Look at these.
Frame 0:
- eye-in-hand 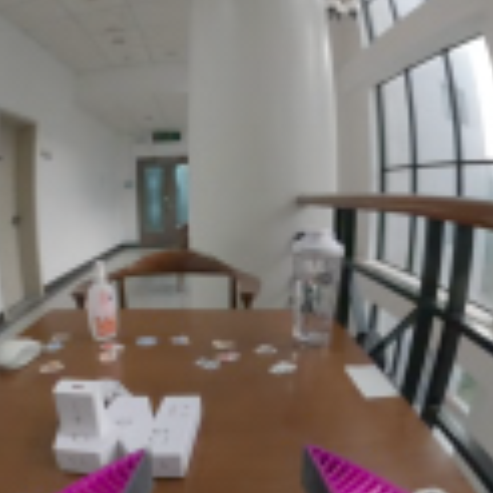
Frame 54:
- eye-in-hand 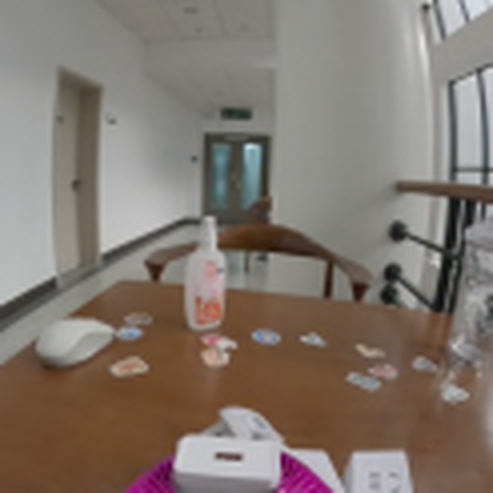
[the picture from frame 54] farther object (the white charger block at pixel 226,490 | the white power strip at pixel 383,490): white power strip
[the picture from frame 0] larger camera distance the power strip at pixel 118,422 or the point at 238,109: point at 238,109
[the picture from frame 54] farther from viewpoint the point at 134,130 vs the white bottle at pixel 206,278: point at 134,130
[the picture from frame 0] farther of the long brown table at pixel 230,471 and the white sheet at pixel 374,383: white sheet
